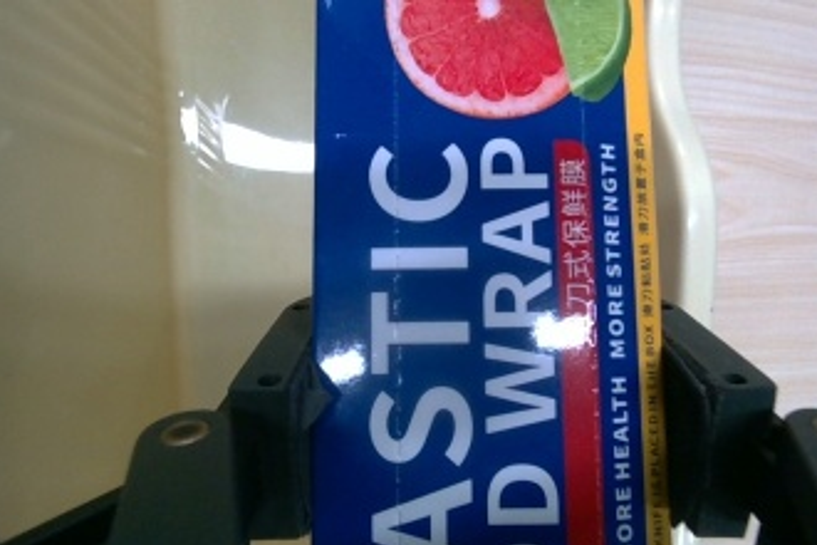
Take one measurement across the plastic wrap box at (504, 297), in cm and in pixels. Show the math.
Actual size ≈ 5.3 cm
Edge pixels: (315, 297), (659, 297)
Size in the image = 659 - 315 = 344 px
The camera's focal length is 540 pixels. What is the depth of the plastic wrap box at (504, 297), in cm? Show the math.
Depth = focal length · actual size / size in the image = 540 · 5.3 / 344 = 8.3 cm
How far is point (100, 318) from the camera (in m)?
0.164
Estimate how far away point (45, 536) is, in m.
0.063
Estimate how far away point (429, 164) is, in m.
0.083
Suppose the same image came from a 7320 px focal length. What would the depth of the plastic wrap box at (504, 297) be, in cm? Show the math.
Depth = focal length · actual size / size in the image = 7320 · 5.3 / 344 = 112.8 cm
